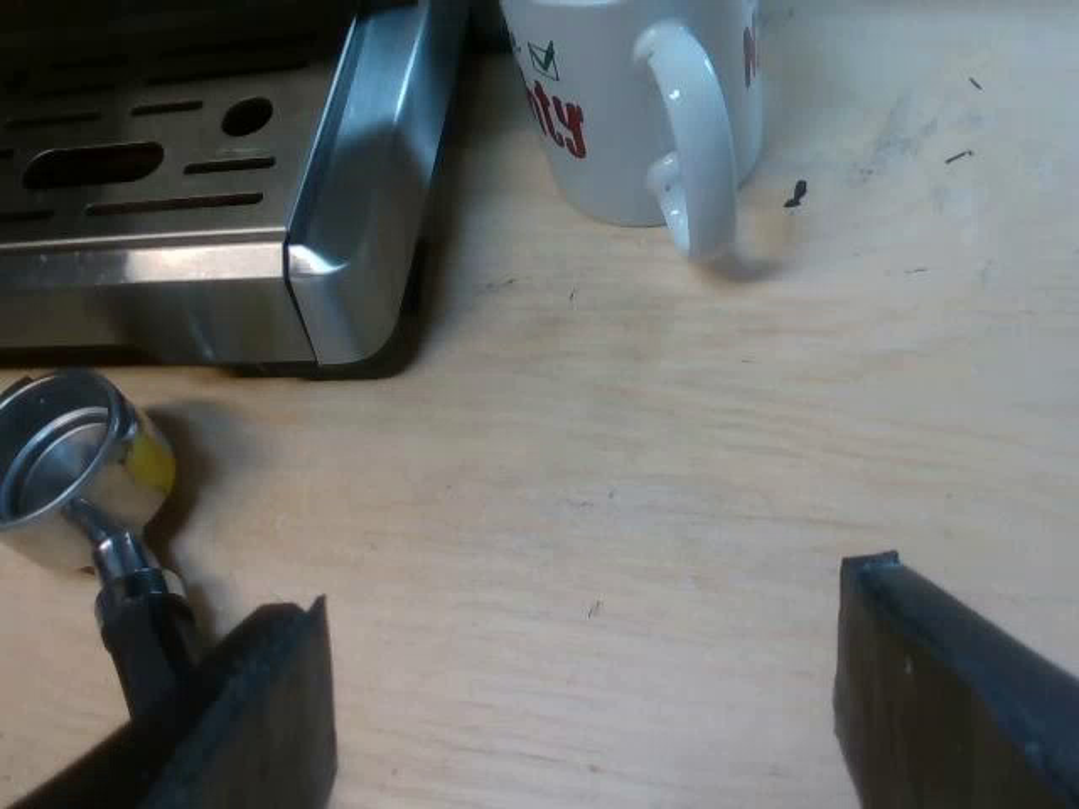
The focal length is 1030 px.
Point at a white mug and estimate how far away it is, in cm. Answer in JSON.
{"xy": [643, 88], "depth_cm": 31.3}
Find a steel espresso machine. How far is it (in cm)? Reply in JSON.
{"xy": [220, 160], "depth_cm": 34.7}
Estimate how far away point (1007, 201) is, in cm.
34.1
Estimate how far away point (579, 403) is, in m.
0.33
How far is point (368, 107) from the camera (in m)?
0.35
